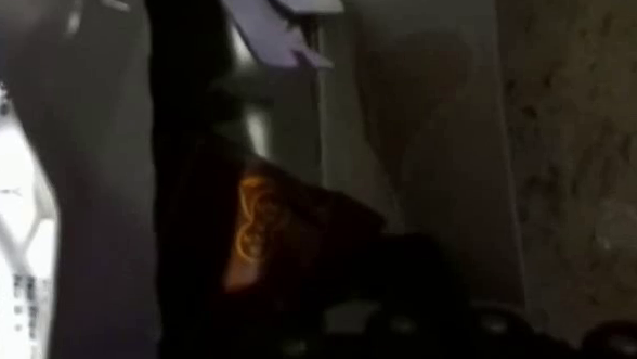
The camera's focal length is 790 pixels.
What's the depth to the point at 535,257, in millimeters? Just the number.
164

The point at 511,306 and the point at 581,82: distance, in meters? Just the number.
0.047

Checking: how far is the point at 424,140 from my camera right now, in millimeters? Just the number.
175

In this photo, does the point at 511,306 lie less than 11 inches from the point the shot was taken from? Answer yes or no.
yes

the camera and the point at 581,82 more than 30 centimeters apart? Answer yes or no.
no

